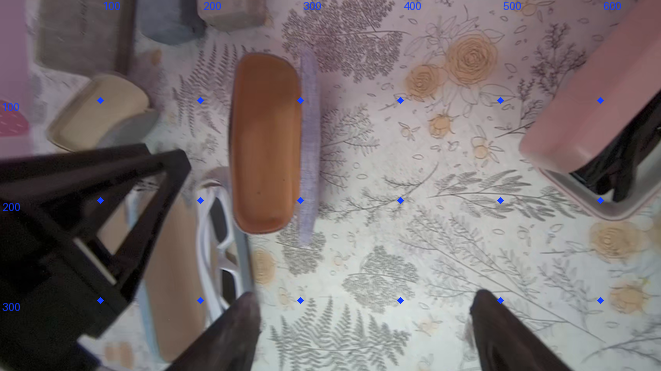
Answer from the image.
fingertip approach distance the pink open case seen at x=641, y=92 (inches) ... 2.4
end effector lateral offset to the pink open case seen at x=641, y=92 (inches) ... right by 5.0
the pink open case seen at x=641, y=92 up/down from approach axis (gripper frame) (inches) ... up by 2.4
